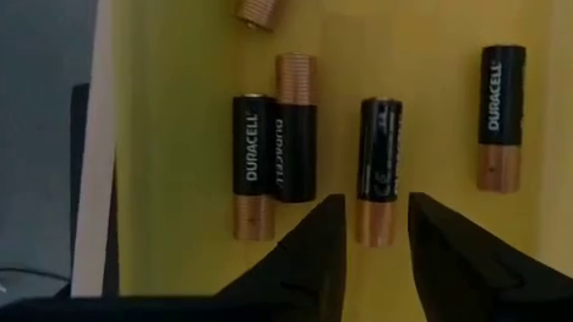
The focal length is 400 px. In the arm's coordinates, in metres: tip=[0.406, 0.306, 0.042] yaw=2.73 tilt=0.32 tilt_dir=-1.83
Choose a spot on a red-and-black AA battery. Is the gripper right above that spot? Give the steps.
Red-and-black AA battery: at (381, 109)
Spot straight below the gripper: (376, 199)
Gap right in the image ≈ 0.002 m
Gap up in the image ≈ 0.028 m
Image right, in the arm's axes = (cos(yaw), sin(yaw)) = (cos(2.73), sin(2.73)) = (-0.916, 0.400)
Image up, in the arm's axes = (-sin(yaw), cos(yaw)) = (-0.400, -0.916)
Move = gap right · image right + gap up · image up = 0.002 · (-0.916, 0.400) + 0.028 · (-0.400, -0.916) = (-0.013, -0.025) m
New position = tip + move = (0.406, 0.306) + (-0.013, -0.025) = (0.393, 0.281) m
Distance to move = √((-0.013)² + (-0.025)²) = 0.028 m
Lined up (within 0.02 m)? 0.028 ≥ 0.02, so no
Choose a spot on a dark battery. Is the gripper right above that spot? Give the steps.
Dark battery: at (296, 103)
Spot straight below the gripper: (376, 199)
Gap right in the image ≈ -0.025 m
Gap up in the image ≈ 0.030 m
Image right, in the arm's axes = (cos(yaw), sin(yaw)) = (cos(2.73), sin(2.73)) = (-0.916, 0.400)
Image up, in the arm's axes = (-sin(yaw), cos(yaw)) = (-0.400, -0.916)
Move = gap right · image right + gap up · image up = -0.025 · (-0.916, 0.400) + 0.030 · (-0.400, -0.916) = (0.011, -0.037) m
New position = tip + move = (0.406, 0.306) + (0.011, -0.037) = (0.417, 0.269) m
Distance to move = √(0.011² + (-0.037)²) = 0.039 m
Lined up (within 0.02 m)? 0.039 ≥ 0.02, so no
